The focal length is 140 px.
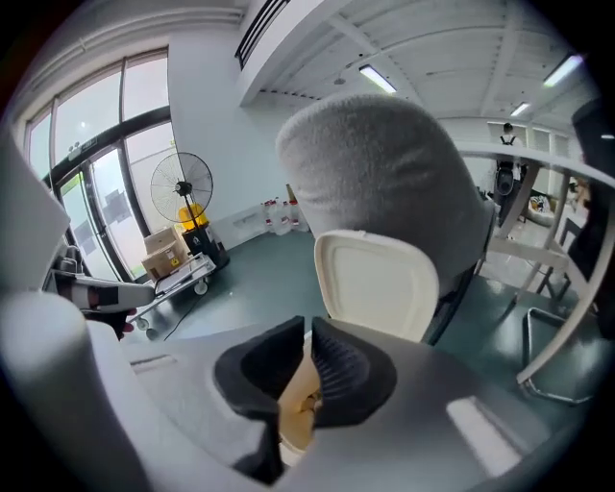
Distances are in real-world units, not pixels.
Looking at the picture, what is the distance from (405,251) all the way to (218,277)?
5.943ft

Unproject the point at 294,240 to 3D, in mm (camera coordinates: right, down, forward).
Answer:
(-180, -53, 1994)

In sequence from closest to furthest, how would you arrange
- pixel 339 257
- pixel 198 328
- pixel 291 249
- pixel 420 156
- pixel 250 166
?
pixel 420 156, pixel 339 257, pixel 198 328, pixel 291 249, pixel 250 166

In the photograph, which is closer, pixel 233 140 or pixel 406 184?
pixel 406 184

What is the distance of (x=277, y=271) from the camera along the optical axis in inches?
54.81

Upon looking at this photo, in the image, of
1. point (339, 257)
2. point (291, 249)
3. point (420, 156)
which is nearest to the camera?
point (420, 156)

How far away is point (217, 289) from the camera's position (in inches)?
50.73

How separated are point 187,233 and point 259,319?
177.2 centimetres

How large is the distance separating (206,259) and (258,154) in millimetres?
2081

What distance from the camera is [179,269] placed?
1414mm

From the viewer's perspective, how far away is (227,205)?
2237mm

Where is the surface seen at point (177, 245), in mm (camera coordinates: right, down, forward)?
(-1882, 14, 1683)

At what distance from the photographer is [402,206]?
0.125 m

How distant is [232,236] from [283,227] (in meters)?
0.907

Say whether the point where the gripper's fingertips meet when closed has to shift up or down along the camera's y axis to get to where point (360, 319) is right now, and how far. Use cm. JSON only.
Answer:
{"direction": "down", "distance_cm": 8.3}

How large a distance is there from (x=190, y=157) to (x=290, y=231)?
1.751 m

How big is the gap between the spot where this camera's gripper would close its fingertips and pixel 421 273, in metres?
0.118

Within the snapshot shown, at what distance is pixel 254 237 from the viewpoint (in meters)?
2.506

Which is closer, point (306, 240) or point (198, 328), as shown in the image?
point (198, 328)

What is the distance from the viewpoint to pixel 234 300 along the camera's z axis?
3.650 ft

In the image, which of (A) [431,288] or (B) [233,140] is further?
(B) [233,140]

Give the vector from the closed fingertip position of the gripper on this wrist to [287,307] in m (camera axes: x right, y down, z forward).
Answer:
(-0.128, 0.383, 0.839)

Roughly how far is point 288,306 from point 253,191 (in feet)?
7.321

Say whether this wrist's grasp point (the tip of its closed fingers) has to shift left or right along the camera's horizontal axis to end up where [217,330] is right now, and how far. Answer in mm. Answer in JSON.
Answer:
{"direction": "left", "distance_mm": 631}

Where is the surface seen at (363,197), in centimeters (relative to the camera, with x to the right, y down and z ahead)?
(5.8, -4.9, 14.1)

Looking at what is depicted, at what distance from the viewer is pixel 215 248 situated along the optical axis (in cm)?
207.5

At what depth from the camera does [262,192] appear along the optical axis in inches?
102.29
